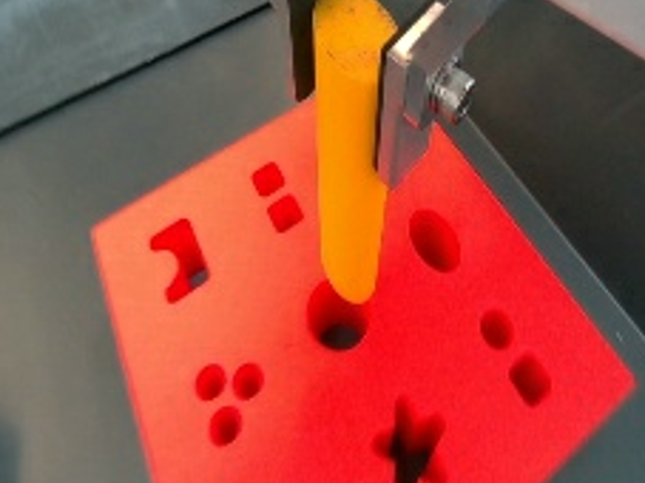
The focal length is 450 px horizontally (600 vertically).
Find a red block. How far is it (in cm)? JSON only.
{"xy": [404, 427], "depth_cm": 24.4}
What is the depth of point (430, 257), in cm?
29.8
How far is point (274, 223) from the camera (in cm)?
28.9
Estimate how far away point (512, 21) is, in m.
0.331
